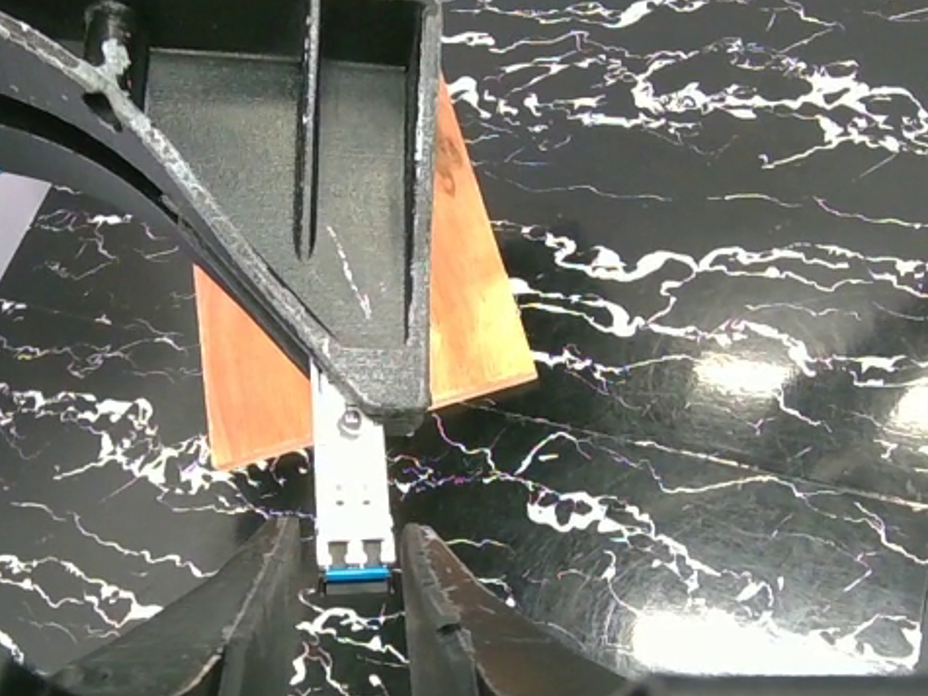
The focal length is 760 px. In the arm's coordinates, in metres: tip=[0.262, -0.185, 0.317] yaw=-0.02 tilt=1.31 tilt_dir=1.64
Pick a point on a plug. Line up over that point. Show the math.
Plug: pixel (358, 485)
Going straight down, the gripper lands at: (350, 547)
Offset right in the picture ≈ 0.006 m
Offset up in the picture ≈ 0.008 m
Picture right, in the arm's axes = (cos(yaw), sin(yaw)) = (cos(-0.02), sin(-0.02)) = (1.000, -0.020)
Picture up, in the arm's axes = (-sin(yaw), cos(yaw)) = (0.020, 1.000)
Move = offset right × picture right + offset up × picture up = 0.006 × (1.000, -0.020) + 0.008 × (0.020, 1.000) = (0.006, 0.008) m
Goal = tip + move = (0.262, -0.185) + (0.006, 0.008) = (0.268, -0.177) m
Distance to move = √(0.006² + 0.008²) = 0.010 m
Lined up already (within 0.02 m)? 0.010 < 0.02, so yes
